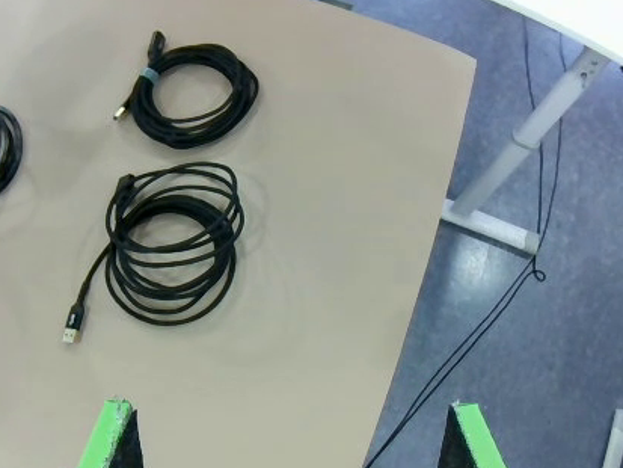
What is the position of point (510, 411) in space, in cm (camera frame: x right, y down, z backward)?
(54.9, 47.2, -136.3)

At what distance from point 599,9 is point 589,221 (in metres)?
1.04

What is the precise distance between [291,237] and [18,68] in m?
0.37

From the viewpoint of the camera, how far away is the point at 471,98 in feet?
5.53

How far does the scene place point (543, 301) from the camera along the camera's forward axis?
1.47 metres

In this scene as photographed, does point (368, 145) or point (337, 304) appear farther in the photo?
point (368, 145)

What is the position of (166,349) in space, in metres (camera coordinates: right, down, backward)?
(-0.126, 0.100, -0.457)

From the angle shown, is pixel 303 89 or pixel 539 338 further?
pixel 539 338

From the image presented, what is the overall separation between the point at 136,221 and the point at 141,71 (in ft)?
0.54

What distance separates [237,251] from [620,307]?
56.93 inches

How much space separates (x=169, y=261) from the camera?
465mm

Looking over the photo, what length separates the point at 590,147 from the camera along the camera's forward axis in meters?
1.67

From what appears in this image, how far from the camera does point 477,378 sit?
1387mm

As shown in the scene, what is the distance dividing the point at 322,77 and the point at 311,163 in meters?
0.10

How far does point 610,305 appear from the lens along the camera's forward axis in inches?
58.63

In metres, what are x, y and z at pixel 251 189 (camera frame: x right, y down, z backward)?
(-0.057, -0.043, -0.515)

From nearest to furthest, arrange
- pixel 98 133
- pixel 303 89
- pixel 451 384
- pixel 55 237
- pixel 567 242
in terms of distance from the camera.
pixel 55 237 → pixel 98 133 → pixel 303 89 → pixel 451 384 → pixel 567 242

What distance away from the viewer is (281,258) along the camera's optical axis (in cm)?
49.5

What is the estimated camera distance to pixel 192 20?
578mm

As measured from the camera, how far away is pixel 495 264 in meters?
1.50

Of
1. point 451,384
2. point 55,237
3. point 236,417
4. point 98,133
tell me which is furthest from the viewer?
point 451,384

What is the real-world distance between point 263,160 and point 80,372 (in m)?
0.26

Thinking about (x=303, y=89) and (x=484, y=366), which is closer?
(x=303, y=89)
